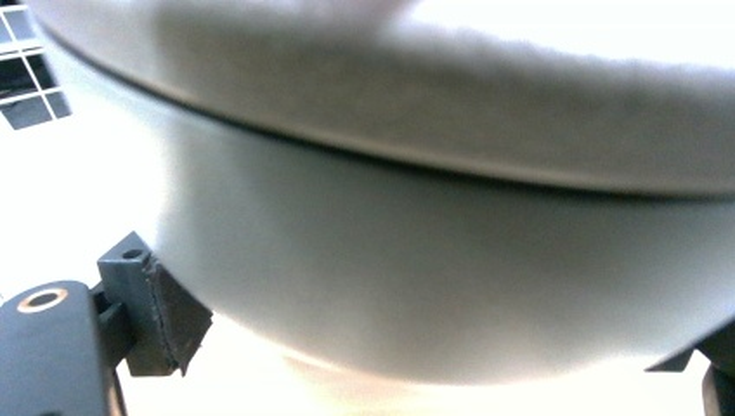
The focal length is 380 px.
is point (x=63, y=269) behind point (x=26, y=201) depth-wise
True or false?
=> False.
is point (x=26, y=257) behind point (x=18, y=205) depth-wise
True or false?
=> False.
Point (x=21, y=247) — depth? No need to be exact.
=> 10 inches.
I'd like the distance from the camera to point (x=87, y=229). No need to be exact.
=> 10 inches.
